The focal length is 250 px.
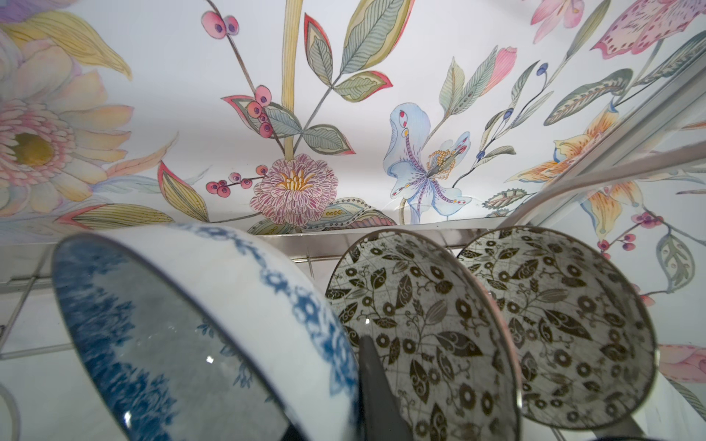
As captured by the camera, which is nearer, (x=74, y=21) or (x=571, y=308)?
(x=74, y=21)

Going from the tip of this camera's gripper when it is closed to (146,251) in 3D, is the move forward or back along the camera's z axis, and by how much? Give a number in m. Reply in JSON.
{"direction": "back", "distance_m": 0.037}

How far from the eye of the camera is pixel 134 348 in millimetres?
107

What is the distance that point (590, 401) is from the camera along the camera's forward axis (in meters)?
0.148

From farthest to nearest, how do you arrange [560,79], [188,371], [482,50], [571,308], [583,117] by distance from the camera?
[583,117], [560,79], [482,50], [571,308], [188,371]

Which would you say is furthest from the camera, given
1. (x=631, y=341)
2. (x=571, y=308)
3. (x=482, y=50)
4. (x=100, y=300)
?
(x=482, y=50)

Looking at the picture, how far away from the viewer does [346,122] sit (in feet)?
0.743

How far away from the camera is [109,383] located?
0.103m

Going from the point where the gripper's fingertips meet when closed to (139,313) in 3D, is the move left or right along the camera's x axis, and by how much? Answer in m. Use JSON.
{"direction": "left", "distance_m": 0.086}

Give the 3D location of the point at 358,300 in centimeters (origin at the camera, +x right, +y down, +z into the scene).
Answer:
(1.1, 6.2, 17.7)

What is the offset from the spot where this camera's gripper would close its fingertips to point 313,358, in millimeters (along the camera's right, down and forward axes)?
(-6, -16, -34)

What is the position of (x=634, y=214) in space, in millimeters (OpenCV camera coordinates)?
(445, 8, 375)

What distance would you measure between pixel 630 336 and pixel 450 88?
0.214m

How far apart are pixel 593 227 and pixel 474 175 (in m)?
0.247

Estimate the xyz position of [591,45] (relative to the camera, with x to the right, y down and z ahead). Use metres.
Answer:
(0.256, -0.157, 0.254)

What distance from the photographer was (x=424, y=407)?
0.479 feet

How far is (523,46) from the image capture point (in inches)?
9.08

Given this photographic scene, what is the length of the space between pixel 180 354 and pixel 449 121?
29.1 centimetres

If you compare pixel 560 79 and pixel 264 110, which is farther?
pixel 560 79

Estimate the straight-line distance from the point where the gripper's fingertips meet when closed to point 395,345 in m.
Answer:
0.093

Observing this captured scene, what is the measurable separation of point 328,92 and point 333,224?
15.1cm

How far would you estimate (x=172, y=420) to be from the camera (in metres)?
0.110

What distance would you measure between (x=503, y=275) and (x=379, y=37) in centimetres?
21.3

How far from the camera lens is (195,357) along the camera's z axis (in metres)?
0.117

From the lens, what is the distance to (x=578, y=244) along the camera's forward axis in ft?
0.504

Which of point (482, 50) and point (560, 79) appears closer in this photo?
point (482, 50)

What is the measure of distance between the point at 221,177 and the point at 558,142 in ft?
1.485
